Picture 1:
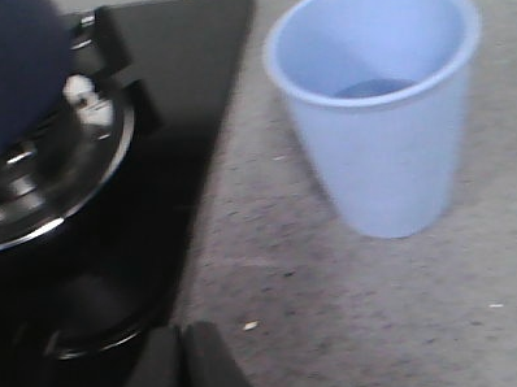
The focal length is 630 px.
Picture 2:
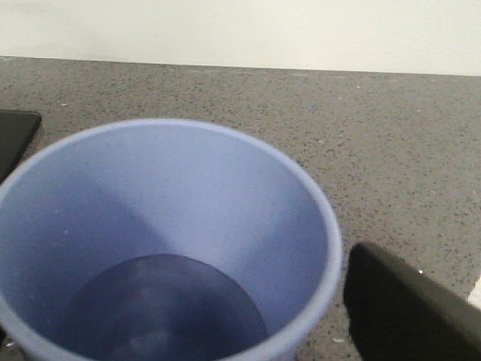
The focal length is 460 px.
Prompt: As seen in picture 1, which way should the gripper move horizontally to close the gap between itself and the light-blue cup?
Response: Right.

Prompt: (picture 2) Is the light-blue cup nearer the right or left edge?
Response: Left.

